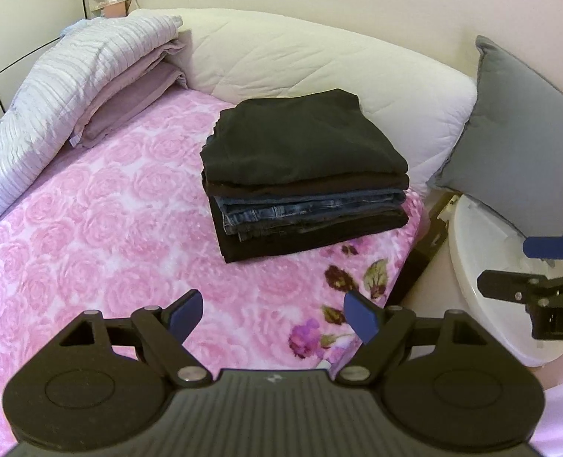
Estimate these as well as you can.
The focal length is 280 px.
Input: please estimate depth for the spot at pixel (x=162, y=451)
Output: 3.6 cm.
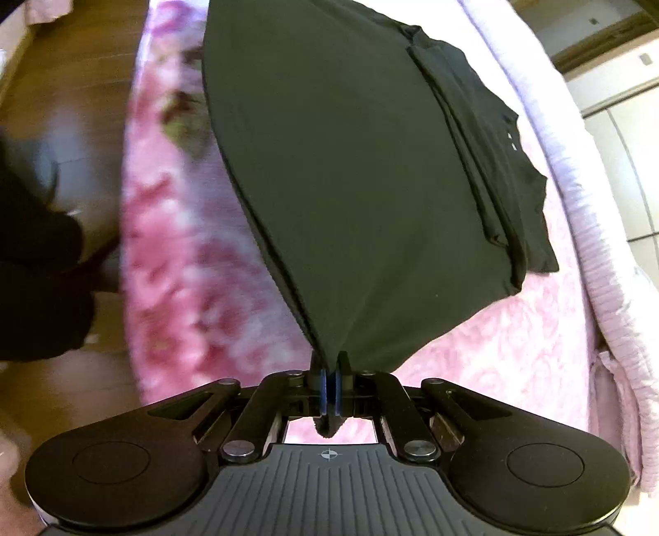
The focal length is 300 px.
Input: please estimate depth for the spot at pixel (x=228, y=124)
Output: 16.5 cm.
